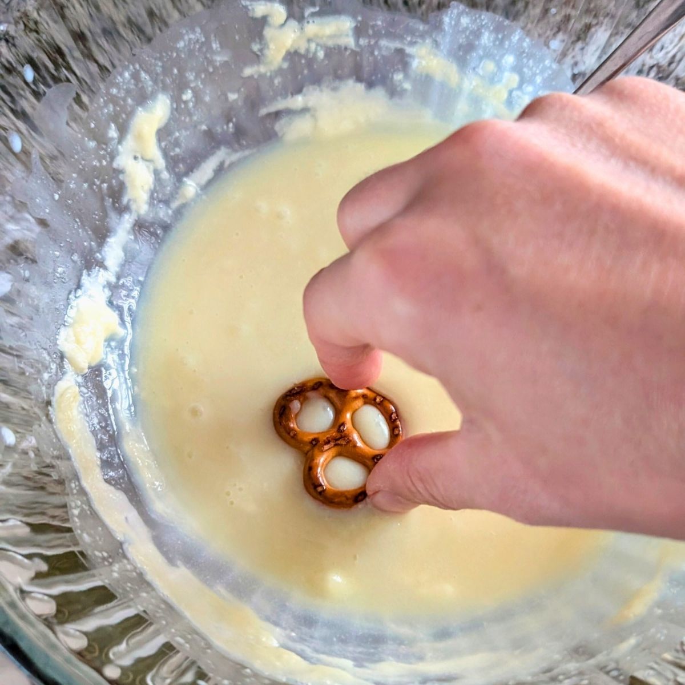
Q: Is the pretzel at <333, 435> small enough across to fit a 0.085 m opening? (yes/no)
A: Yes.
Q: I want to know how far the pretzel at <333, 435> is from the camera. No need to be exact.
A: 0.34 m.
